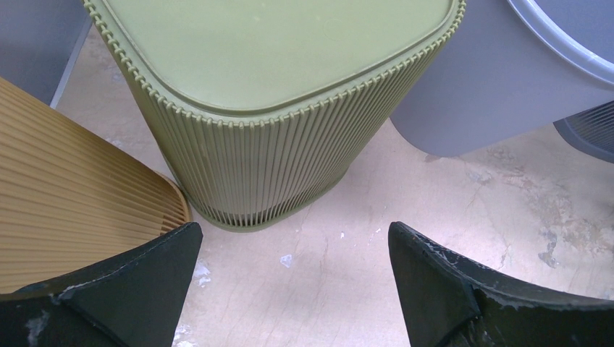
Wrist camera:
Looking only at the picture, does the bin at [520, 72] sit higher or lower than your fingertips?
higher

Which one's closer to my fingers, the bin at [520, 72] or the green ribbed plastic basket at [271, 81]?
green ribbed plastic basket

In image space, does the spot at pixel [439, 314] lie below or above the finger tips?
below

